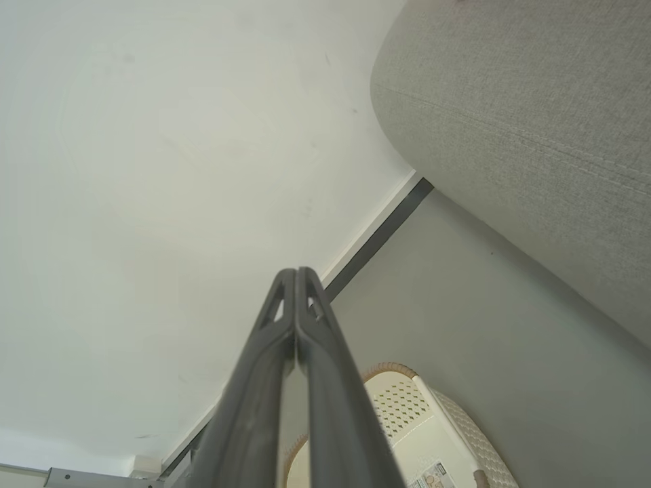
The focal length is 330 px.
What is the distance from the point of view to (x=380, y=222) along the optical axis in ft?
2.36

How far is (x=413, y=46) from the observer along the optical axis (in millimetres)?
352

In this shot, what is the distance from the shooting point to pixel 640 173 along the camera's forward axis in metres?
0.16

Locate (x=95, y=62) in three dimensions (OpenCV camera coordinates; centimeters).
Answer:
(-32.8, -26.0, 45.0)

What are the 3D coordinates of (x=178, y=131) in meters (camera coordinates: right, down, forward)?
(-0.236, -0.181, 0.525)

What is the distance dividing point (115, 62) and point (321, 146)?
0.34 meters

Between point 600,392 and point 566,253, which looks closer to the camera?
point 566,253

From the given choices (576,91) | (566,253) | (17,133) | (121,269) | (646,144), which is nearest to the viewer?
(646,144)

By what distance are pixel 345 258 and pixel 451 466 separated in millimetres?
417

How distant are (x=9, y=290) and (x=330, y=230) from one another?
62.6 centimetres

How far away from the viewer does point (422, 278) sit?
62.9cm

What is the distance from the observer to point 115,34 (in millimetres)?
440

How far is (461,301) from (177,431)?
2.768ft

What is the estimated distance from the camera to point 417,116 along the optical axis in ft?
1.14

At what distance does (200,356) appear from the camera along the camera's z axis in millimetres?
790

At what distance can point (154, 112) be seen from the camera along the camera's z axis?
50.2 cm

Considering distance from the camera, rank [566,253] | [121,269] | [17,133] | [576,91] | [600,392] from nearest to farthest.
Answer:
1. [576,91]
2. [566,253]
3. [600,392]
4. [17,133]
5. [121,269]

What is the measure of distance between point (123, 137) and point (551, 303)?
66.5 cm

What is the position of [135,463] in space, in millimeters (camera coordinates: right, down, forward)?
(-524, 610, 885)

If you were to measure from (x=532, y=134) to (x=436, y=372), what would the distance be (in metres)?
0.41

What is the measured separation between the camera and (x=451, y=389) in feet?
1.64

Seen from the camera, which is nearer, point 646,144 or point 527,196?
point 646,144

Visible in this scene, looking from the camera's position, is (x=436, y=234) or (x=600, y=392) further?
(x=436, y=234)
